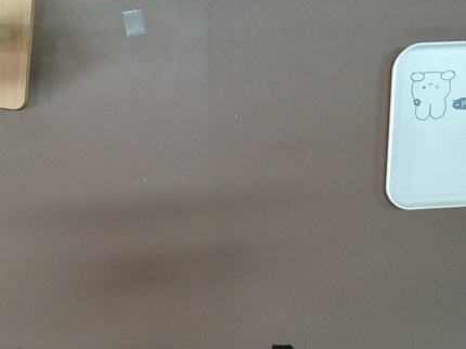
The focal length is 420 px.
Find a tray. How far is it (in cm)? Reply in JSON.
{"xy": [453, 141], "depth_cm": 56.7}
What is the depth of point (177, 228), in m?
0.581
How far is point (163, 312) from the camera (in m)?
0.606
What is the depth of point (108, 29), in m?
0.525
